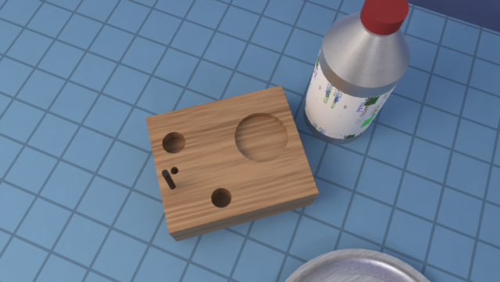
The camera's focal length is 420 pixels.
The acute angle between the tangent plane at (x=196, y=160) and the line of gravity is 90 deg.
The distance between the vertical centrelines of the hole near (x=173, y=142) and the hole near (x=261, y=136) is 8 centimeters.
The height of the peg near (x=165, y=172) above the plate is 4 centimeters.
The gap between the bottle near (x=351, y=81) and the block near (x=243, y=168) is 2 centimeters.
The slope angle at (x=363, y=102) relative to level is 90 deg.
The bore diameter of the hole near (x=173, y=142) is 2 centimeters.
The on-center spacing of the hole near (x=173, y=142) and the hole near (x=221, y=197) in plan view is 7 centimeters.
